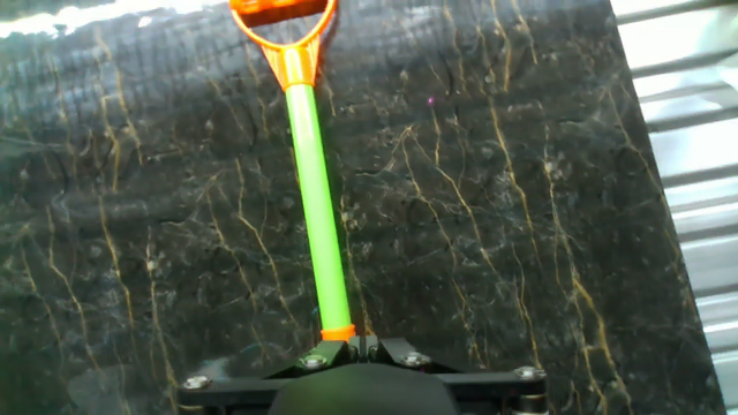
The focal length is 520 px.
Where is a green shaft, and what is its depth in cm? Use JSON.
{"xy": [301, 96], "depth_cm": 35.7}
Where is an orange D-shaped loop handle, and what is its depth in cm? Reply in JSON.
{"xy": [293, 58], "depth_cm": 36.0}
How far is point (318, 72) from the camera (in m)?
0.377
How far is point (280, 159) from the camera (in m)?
0.376
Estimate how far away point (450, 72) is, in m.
0.370
